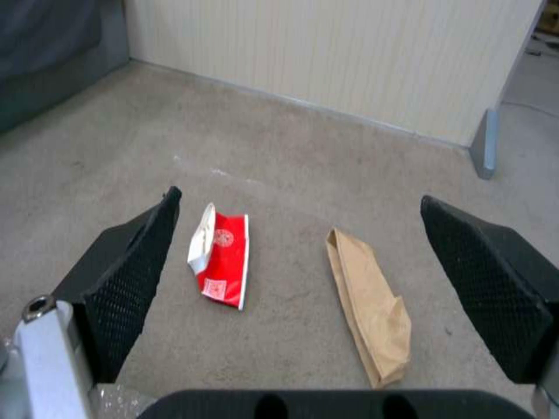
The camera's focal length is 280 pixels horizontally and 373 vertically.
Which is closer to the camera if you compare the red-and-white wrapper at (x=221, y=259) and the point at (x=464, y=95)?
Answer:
the red-and-white wrapper at (x=221, y=259)
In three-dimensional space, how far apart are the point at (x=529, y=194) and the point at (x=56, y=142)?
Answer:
126.9cm
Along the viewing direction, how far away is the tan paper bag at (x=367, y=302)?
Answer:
43.9cm
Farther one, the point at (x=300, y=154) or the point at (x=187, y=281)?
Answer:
the point at (x=300, y=154)
